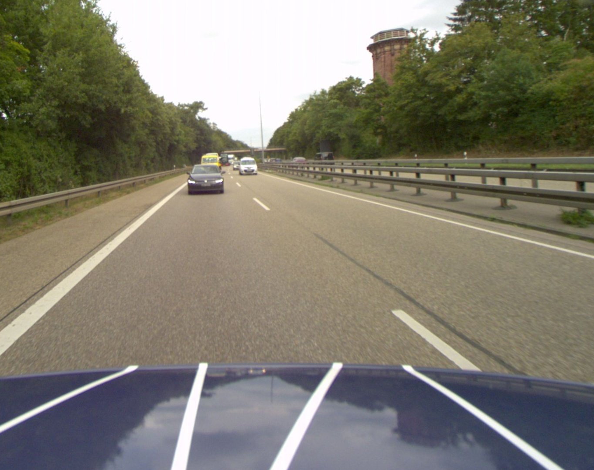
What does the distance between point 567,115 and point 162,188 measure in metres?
28.0

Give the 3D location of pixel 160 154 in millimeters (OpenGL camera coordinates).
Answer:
(-19504, 11148, -53170)

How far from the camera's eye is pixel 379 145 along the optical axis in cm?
7200

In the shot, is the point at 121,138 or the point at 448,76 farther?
the point at 448,76

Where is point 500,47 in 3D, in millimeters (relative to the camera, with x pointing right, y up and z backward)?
(18244, 17503, -39617)

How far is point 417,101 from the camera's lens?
42131mm

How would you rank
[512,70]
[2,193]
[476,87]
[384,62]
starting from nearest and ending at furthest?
1. [2,193]
2. [512,70]
3. [476,87]
4. [384,62]

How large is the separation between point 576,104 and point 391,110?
87.7 ft

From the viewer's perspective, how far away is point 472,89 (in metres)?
36.4

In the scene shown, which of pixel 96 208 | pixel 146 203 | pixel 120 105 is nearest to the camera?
pixel 96 208

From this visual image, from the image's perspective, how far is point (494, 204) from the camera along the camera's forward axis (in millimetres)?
12240

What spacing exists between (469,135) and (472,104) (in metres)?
5.31

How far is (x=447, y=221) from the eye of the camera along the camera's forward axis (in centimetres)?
1048

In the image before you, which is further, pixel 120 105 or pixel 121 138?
pixel 121 138

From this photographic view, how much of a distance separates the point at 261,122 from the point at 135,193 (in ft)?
165

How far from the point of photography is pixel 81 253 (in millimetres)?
7028

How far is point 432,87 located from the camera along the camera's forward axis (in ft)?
141

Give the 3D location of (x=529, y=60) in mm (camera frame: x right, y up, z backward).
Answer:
(18894, 14894, -36768)

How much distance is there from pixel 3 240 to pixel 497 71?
122 feet

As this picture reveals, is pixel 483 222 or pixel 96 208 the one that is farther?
pixel 96 208

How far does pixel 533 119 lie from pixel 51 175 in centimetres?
3409

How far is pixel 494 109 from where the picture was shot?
37411 millimetres

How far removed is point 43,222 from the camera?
33.0 ft
